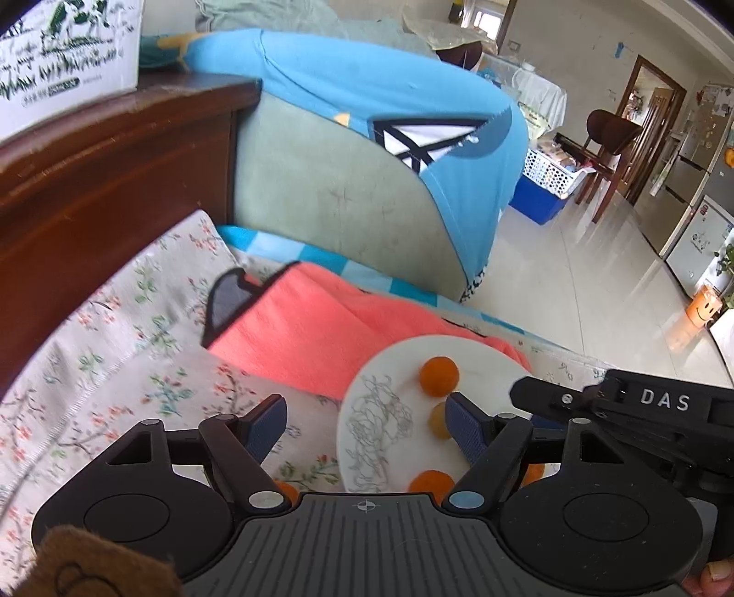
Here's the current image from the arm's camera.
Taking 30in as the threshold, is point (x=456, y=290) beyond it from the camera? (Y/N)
N
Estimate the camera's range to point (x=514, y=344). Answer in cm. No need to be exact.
~35cm
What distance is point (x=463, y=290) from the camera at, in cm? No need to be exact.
~40cm
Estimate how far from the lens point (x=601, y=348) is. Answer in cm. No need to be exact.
~96cm
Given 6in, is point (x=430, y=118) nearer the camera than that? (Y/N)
N
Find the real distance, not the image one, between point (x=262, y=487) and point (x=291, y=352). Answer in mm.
~192mm
